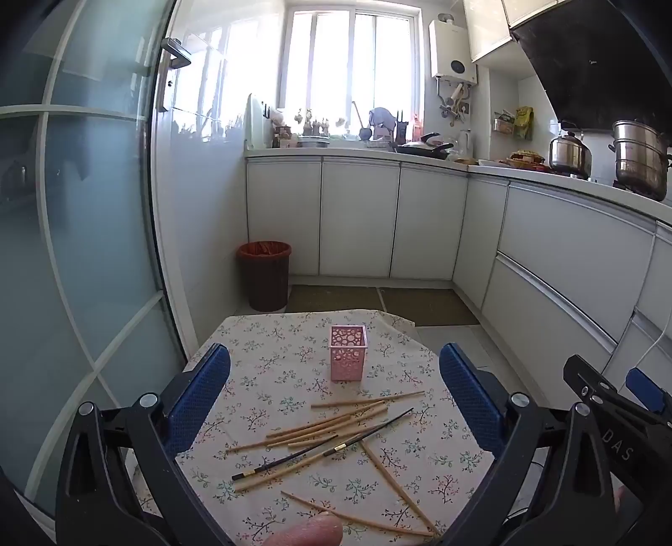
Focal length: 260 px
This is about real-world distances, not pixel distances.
The straight-line distance between pixel <445, 372> and pixel <408, 329> is 0.758 metres.
Relative to the camera, pixel <248, 481> sits at a depth of 0.296 metres.
Seen from the camera, pixel <360, 404> lies at a depth of 0.475 metres.
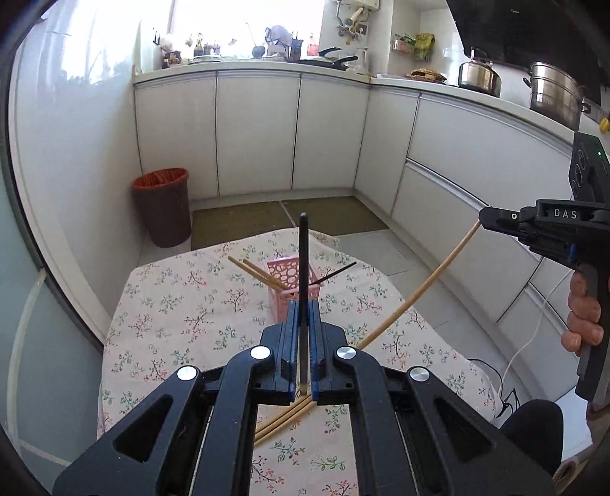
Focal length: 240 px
The straight-line distance between pixel <362, 265> and pixel <337, 70> is 1.023 metres.
Relative to the camera, pixel <362, 265> sits at a depth of 0.558 metres.
Seen from the camera, pixel <337, 70> lies at a depth of 0.933 metres.
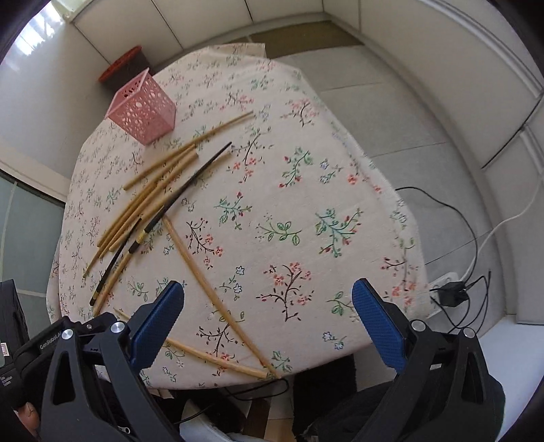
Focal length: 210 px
The straight-line distance between pixel <147, 76> and pixel <166, 121> is 0.090 metres.
Relative to the camera, pixel <172, 355> sits at a depth of 0.199 metres.
Seen from the camera, pixel <166, 121> lies at a depth of 0.278 metres.
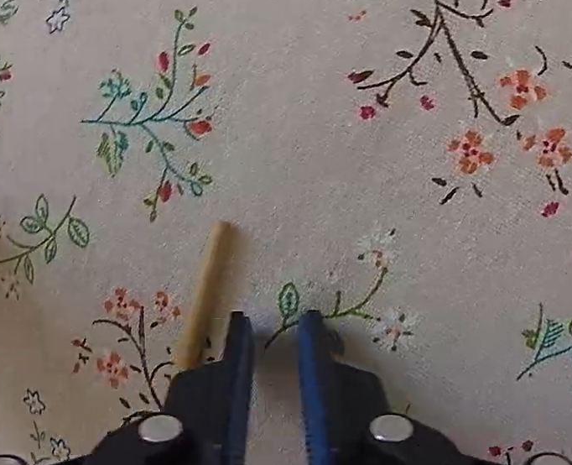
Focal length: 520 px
The straight-line distance between pixel <351, 31> and pixel <231, 82> is 0.034 metres.
Relative to the camera, pixel <39, 216> sits at a depth of 0.152 metres.
Seen from the camera, pixel <24, 339> lies at a depth of 0.156 metres.
